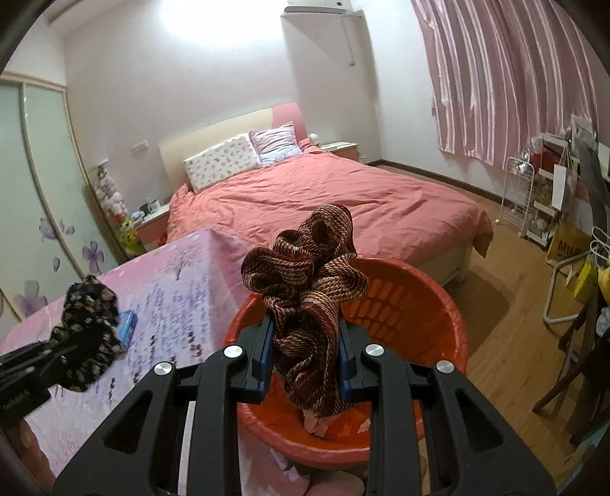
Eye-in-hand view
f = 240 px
Prompt: Determine whether the spot at <501, 260> or the spot at <131, 155> is closer to the camera.
Response: The spot at <501, 260>.

Prompt: depth of the spot at <308, 45>
Give it in centimetres.
Response: 194.4 cm.

Prompt: What is the true 3D distance from the spot at <308, 45> to the spot at <398, 298>? Give it in centimetres.
Response: 288.0 cm.

Prompt: depth of the spot at <330, 115>
Give it in centimetres.
Response: 244.0 cm.

Prompt: What is the distance between the camera and the spot at <160, 393>? Give it in centimetres.
Response: 5.0 cm.

Prompt: What's the depth to the spot at <415, 205>? Give it in centimetres.
Response: 92.5 cm.

